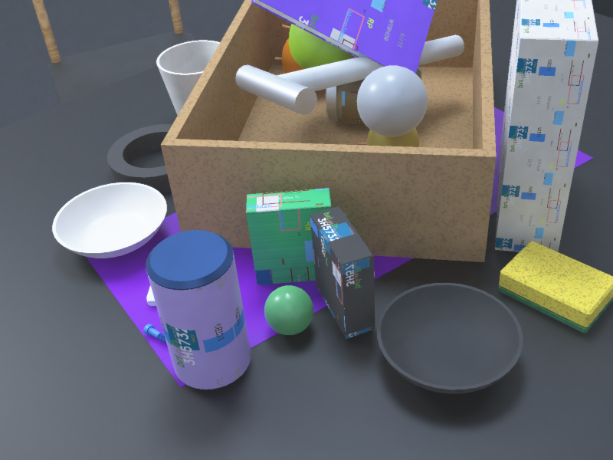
Q: Looking at this photo, what's the depth of the hammer @ (328, 76)? Reply in plain English.
A: 78.0 cm from the camera.
Q: Say the depth of the bolt @ (154, 333). Reply in plain English.
A: It's roughly 65.2 cm from the lens.
Q: Give me the depth of the ball @ (392, 100). Reply in plain English.
A: The camera is 72.0 cm from the ball @ (392, 100).
Q: the sponge @ (557, 286) further from lens than pixel (293, 64)
A: No
Q: Which would the camera see as farther away: pixel (234, 218) or pixel (173, 379)? Reply in plain English.
A: Pixel (234, 218), I'd say.
